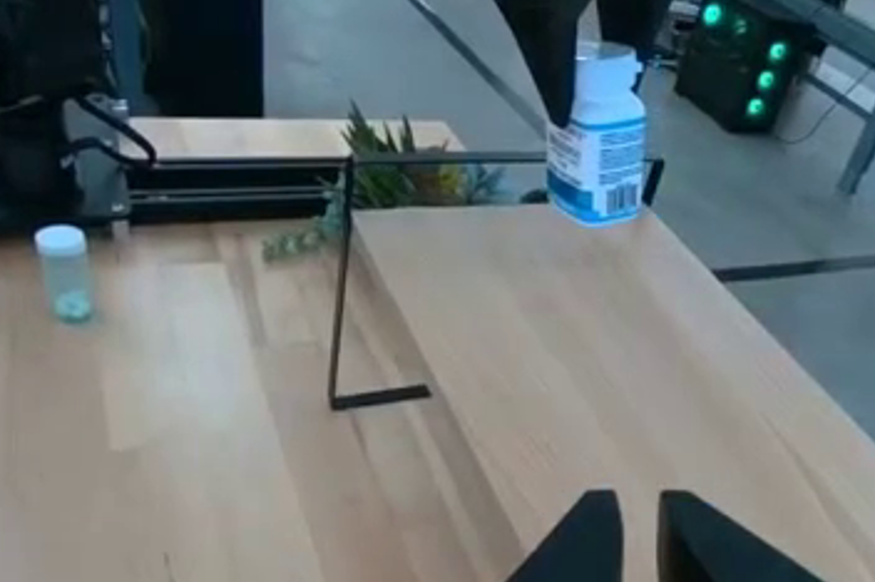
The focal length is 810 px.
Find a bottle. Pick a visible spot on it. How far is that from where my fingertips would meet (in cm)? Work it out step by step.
Where the fingertips would meet: at (632, 532), depth ≈ 10.9 cm
Bottle: at (592, 145), depth ≈ 40.1 cm
Forward = object depth − fingertip depth = 40.1 − 10.9 = 29.2 cm
Right of the fingertips ≈ 0.9 cm
Down from the fingertips ≈ -14.3 cm
Straight-line distance = √(forward² + right² + down²) = √(29.2² + 0.9² + (-14.3)²) = 32.5 cm
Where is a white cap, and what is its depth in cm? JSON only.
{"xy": [63, 240], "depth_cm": 50.9}
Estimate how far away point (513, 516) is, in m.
0.306
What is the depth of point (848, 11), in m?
3.318
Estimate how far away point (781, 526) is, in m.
0.333
